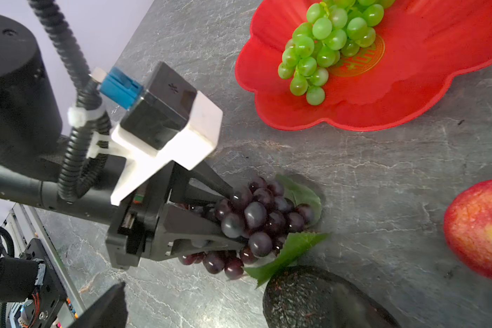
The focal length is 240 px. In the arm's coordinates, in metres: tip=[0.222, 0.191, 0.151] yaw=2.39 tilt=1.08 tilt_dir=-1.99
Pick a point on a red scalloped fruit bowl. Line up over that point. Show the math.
Red scalloped fruit bowl: pixel (469, 10)
Where the gripper would land: (291, 301)
Error right in the image ≈ 0.178 m
Error up in the image ≈ 0.205 m
Image right, in the arm's axes = (cos(yaw), sin(yaw)) = (cos(2.39), sin(2.39)) = (-0.731, 0.683)
Image up, in the arm's axes = (-sin(yaw), cos(yaw)) = (-0.683, -0.731)
Move = error right * image right + error up * image up = 0.178 * (-0.731, 0.683) + 0.205 * (-0.683, -0.731) = (-0.270, -0.028) m
New position = tip + move = (0.222, 0.191) + (-0.270, -0.028) = (-0.048, 0.163) m
Distance to move = sqrt((-0.270)^2 + (-0.028)^2) = 0.271 m
Lined up before the move (within 0.02 m)? 0.271 >= 0.02, so no
